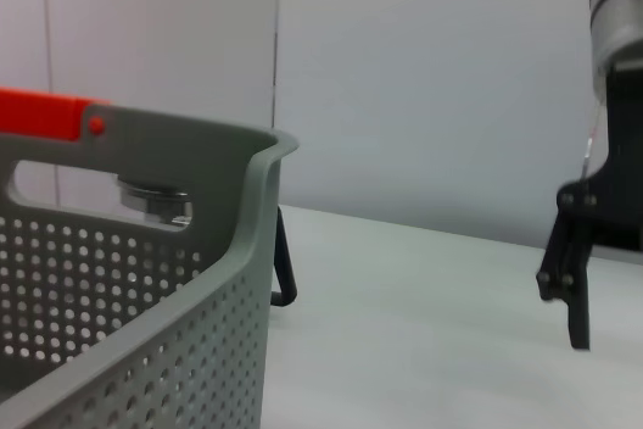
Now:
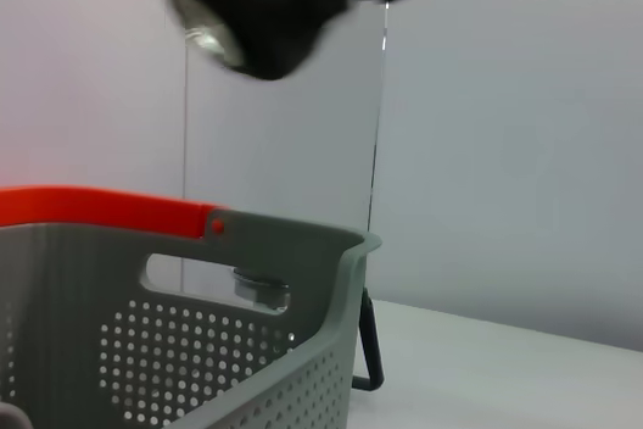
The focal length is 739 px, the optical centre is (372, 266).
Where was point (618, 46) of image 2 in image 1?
out of view
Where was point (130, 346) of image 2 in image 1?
[4, 271]
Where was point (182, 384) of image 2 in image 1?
[69, 313]
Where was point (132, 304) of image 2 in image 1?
[0, 221]
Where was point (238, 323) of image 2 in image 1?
[131, 242]
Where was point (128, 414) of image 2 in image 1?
[9, 349]
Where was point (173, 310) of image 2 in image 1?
[51, 227]
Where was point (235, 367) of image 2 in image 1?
[132, 293]
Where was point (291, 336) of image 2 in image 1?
[197, 257]
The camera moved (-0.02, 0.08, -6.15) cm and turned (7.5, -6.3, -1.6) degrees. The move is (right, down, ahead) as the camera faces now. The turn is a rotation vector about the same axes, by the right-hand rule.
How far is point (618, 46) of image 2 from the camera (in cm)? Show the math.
Match in image 1: out of view, so can't triangulate
Depth by eye ~ 88.0 cm
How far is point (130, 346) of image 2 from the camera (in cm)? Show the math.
Match in image 1: (4, 271)
Lens distortion: small
Without the rotation = (4, 271) rotated by (-7.5, 6.3, 1.6) degrees = (97, 357)
Parallax in x = 97 - 130 = -33 px
Pixels from centre = 97 - 372 = -275 px
Depth = (focal length * move right - pixels from centre * move ahead) / parallax = (739 * (-0.02) - (-275) * (-6.15)) / (-33) = (-14.78 - 1691.25) / (-33) = -1706.03 / (-33) = 51.7 cm
